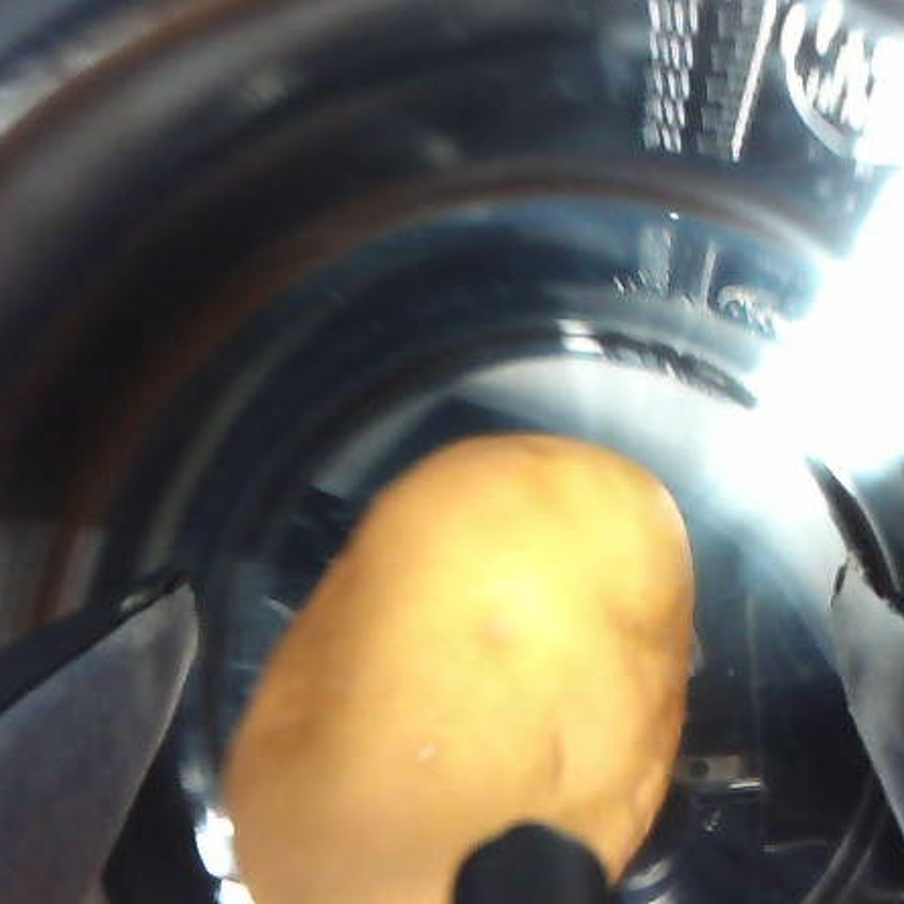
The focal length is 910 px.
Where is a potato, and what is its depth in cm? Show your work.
Location: (474, 679)
Edge pixels: (459, 443), (459, 864)
Size in the image = 864 − 443 = 421 px
Physical size ≈ 5.2 cm
Depth = focal length × physical size / size in the image = 910 × 5.2 / 421 = 11.2 cm
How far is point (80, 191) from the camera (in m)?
0.13
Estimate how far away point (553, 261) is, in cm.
18.8
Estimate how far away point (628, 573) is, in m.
0.12
